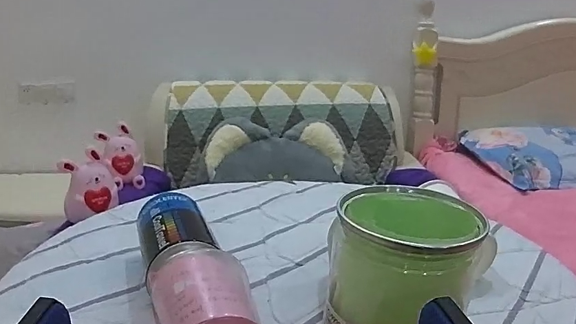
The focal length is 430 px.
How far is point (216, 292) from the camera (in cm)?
24.7
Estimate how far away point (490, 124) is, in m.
1.293
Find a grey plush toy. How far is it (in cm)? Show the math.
Location: (241, 150)
Edges: (205, 150), (345, 150)
Span in the image = 345 - 205 = 140 px
Real span ≈ 36.8 cm
Distance from the camera = focal length * real span / span in the image = 430 * 36.8 / 140 = 113.0 cm
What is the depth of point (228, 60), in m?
1.332
